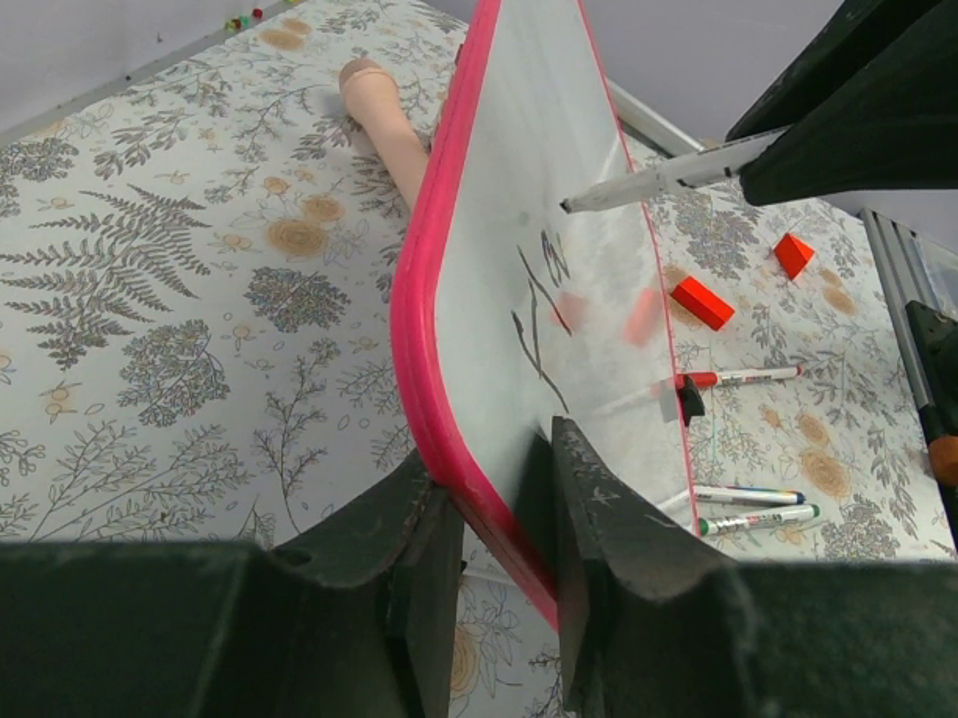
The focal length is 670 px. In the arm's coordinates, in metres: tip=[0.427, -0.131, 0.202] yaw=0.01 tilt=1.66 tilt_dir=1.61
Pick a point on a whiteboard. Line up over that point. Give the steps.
Whiteboard: pixel (532, 335)
Going straight down, the gripper lands at: (504, 434)
Offset right in the picture: about 0.003 m
Offset up in the picture: about 0.022 m
Picture right, in the arm's axes = (cos(yaw), sin(yaw)) = (cos(0.01), sin(0.01)) = (1.000, 0.010)
Picture up, in the arm's axes = (-sin(yaw), cos(yaw)) = (-0.010, 1.000)
Move = offset right * picture right + offset up * picture up = 0.003 * (1.000, 0.010) + 0.022 * (-0.010, 1.000) = (0.003, 0.022) m
New position = tip + move = (0.427, -0.131) + (0.003, 0.022) = (0.430, -0.109) m
Distance to move = sqrt(0.003^2 + 0.022^2) = 0.022 m
Lined up before the move (within 0.02 m)? 0.022 >= 0.02, so no
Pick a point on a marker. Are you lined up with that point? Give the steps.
Marker: pixel (780, 515)
Going straight down, the gripper lands at: (504, 434)
Offset right in the picture: about 0.248 m
Offset up in the picture: about 0.142 m (measured parallel to the ground, though from here the point appears below the landing spot)
Picture right, in the arm's axes = (cos(yaw), sin(yaw)) = (cos(0.01), sin(0.01)) = (1.000, 0.010)
Picture up, in the arm's axes = (-sin(yaw), cos(yaw)) = (-0.010, 1.000)
Move = offset right * picture right + offset up * picture up = 0.248 * (1.000, 0.010) + 0.142 * (-0.010, 1.000) = (0.247, 0.144) m
New position = tip + move = (0.427, -0.131) + (0.247, 0.144) = (0.674, 0.013) m
Distance to move = sqrt(0.247^2 + 0.144^2) = 0.286 m
Lined up (within 0.02 m)? 0.286 >= 0.02, so no
